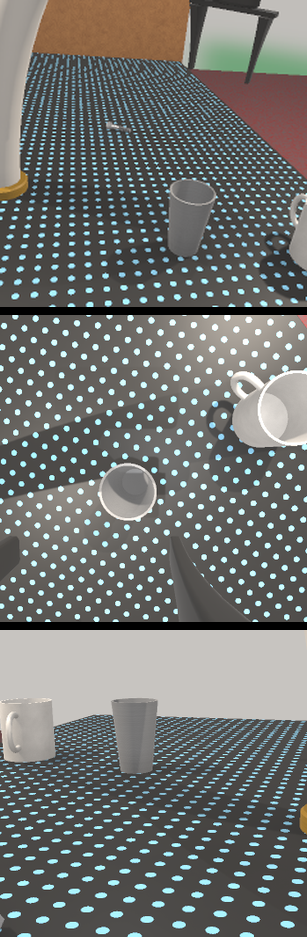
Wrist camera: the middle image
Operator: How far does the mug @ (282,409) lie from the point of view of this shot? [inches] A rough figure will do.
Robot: ~15 in
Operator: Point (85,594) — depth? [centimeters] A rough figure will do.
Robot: ~41 cm
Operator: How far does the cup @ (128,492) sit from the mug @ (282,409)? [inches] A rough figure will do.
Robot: ~11 in
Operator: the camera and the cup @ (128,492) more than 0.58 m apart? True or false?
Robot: false
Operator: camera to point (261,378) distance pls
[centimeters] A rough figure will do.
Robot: ~39 cm
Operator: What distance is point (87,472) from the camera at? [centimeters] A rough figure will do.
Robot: ~40 cm
